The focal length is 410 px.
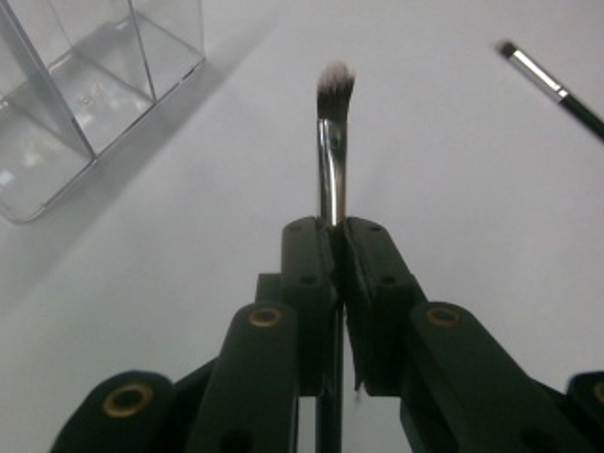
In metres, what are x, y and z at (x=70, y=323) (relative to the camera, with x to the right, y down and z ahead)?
(-0.093, 0.039, 0.161)

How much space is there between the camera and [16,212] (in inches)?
6.52

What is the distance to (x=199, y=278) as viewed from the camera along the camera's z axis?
17.6cm

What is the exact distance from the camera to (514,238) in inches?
8.24

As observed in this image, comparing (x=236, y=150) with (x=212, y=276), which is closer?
(x=212, y=276)

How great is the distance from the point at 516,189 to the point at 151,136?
0.19 metres

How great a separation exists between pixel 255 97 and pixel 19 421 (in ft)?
0.58

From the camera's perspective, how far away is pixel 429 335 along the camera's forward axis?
6.8cm

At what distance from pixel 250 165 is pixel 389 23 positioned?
0.444 feet

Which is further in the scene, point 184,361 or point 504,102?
point 504,102

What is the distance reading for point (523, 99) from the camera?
0.25 metres

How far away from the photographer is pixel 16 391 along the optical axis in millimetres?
150

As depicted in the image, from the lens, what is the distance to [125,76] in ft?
0.56

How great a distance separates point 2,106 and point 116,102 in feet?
0.17

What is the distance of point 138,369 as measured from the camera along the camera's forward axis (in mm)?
159

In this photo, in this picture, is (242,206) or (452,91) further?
(452,91)

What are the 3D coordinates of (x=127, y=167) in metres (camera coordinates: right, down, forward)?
(-0.082, -0.028, 0.191)
